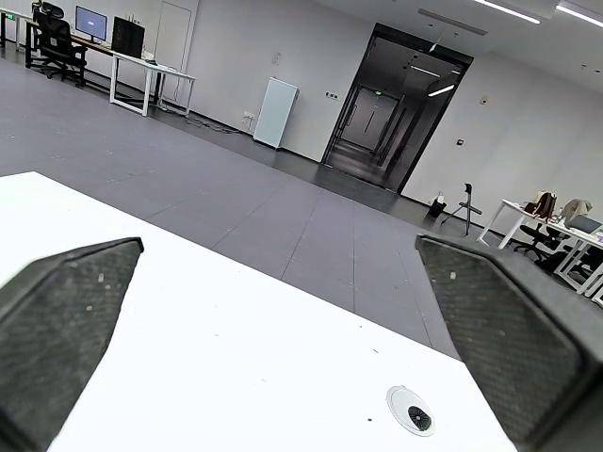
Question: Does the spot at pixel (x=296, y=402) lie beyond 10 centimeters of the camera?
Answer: yes

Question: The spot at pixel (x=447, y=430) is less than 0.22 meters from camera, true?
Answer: no

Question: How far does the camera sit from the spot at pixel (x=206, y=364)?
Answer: 31.1 centimeters

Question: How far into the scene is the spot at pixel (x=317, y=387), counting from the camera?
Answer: 33.5 centimeters

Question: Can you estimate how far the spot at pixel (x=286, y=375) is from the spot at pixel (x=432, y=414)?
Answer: 19.4 centimeters

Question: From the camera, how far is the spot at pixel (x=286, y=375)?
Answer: 33.5 centimeters

